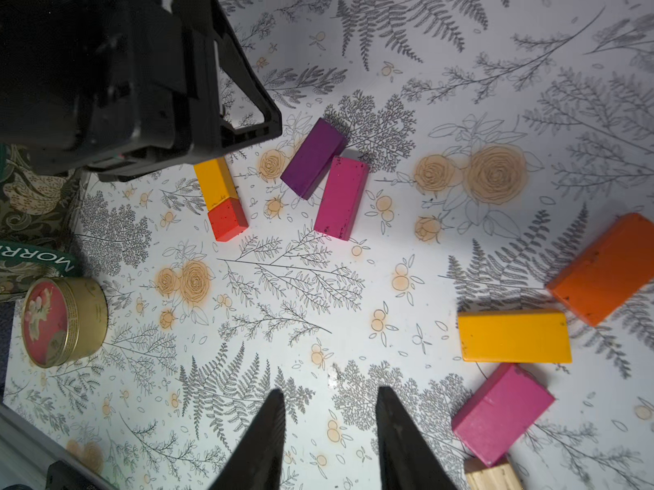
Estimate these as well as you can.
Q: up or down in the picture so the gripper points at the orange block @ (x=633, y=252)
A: up
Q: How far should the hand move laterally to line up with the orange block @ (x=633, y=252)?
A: right by 6.8 in
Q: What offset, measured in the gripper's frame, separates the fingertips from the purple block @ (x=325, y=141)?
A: left by 0.1 in, up by 2.3 in, forward by 7.1 in
